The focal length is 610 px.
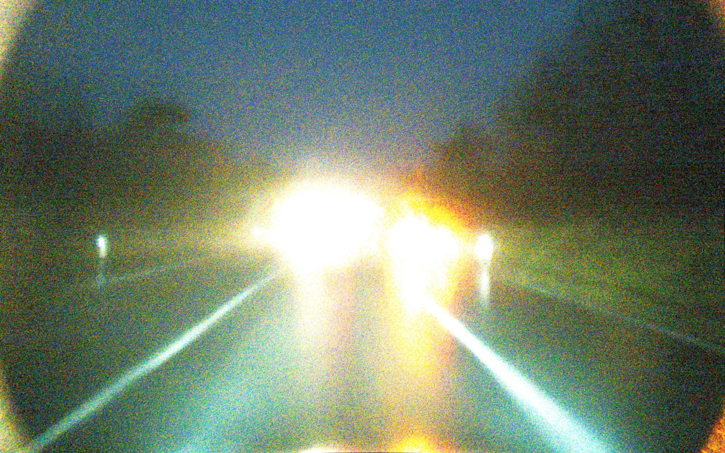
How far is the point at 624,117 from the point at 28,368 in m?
21.8

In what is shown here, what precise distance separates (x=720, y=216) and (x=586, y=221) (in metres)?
9.44

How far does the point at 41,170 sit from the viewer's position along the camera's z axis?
37.0m

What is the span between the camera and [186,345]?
7.71m

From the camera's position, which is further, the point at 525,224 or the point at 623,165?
the point at 525,224

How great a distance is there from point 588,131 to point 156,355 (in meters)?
23.7

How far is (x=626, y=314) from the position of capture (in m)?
11.5

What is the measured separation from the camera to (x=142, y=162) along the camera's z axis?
47858mm

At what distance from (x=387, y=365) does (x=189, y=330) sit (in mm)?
3112

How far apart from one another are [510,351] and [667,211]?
57.0 feet

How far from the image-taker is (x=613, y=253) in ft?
71.5

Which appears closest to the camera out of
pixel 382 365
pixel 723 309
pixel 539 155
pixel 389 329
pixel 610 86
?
pixel 382 365

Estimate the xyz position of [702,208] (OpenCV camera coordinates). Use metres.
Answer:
(10.80, -0.45, 19.73)

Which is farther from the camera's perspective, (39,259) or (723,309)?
(39,259)

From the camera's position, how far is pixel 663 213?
72.0 feet

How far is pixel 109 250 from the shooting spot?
26438 millimetres

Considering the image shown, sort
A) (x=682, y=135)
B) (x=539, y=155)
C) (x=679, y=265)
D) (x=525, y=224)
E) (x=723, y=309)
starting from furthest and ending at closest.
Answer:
(x=525, y=224)
(x=539, y=155)
(x=682, y=135)
(x=679, y=265)
(x=723, y=309)

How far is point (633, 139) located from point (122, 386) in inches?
840

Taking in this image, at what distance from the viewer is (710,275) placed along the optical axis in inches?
605

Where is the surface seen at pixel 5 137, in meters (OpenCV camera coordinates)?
(-21.94, -4.91, 36.88)

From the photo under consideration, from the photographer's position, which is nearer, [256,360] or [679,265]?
[256,360]

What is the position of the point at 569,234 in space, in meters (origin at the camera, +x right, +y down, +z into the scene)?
(9.73, 0.56, 29.53)

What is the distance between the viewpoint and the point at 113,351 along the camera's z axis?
7473 millimetres
